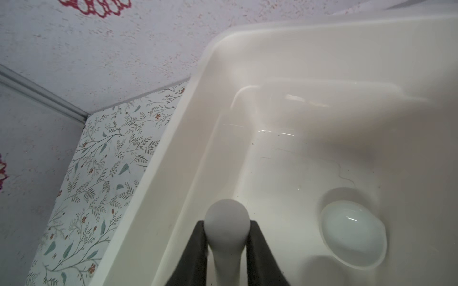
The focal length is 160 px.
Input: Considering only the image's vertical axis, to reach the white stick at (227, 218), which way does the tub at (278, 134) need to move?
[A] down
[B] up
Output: [A]
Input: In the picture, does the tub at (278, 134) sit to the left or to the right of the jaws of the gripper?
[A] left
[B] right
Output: [B]
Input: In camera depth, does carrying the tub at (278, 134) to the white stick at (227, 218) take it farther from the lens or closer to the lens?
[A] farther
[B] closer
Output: [B]
